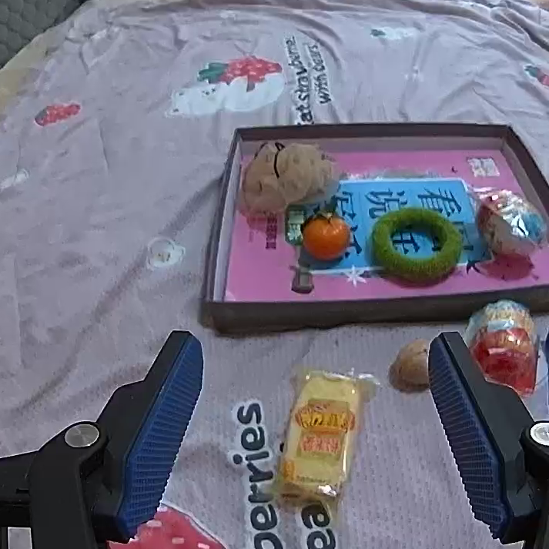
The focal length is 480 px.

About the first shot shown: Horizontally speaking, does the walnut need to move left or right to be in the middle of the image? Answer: left
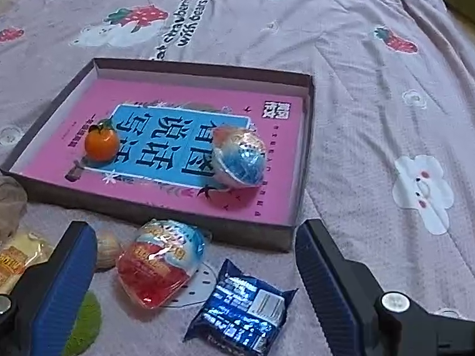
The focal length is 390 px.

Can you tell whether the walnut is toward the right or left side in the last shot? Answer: left
